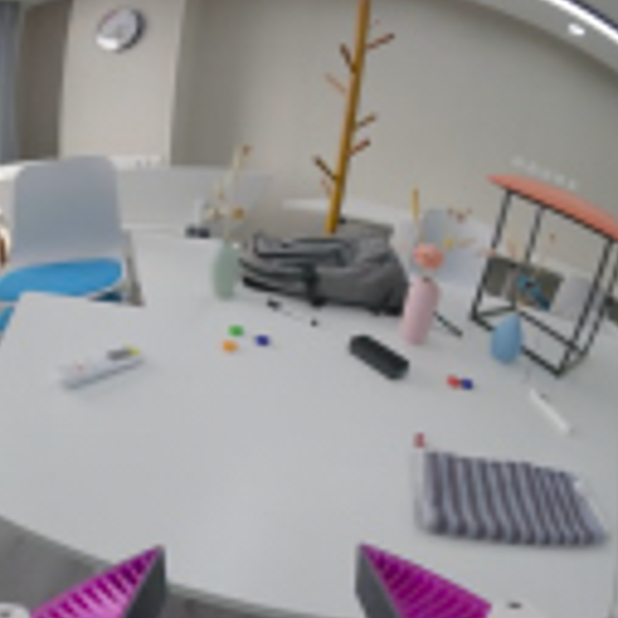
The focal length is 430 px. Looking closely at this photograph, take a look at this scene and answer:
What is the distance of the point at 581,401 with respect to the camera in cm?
92.1

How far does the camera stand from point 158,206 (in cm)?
190.4

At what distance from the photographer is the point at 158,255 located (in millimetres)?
1327

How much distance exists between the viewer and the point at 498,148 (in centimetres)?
276.1

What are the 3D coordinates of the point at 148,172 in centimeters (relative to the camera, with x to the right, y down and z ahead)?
(-72.4, -67.1, 183.9)

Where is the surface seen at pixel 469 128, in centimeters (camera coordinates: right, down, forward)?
(117.7, -135.7, 274.6)

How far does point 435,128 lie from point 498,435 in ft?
8.705

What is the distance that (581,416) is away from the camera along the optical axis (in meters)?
0.851

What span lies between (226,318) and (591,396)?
38.97 inches

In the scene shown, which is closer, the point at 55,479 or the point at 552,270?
the point at 55,479

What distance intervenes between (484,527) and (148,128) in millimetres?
2922

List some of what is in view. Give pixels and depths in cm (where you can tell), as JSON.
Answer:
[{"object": "folded grey striped towel", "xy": [503, 493], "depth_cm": 55.4}, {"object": "wooden branch-shaped stand", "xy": [352, 143]}, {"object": "blue chair", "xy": [60, 250], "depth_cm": 133.2}, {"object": "white table", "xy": [255, 459], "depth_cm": 55.6}]

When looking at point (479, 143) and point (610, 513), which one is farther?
point (479, 143)

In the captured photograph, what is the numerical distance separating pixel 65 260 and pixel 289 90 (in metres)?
2.168

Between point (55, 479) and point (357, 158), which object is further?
point (357, 158)

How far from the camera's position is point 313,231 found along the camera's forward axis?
3.204 meters

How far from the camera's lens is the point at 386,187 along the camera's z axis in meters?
3.024

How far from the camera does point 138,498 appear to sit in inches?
17.75
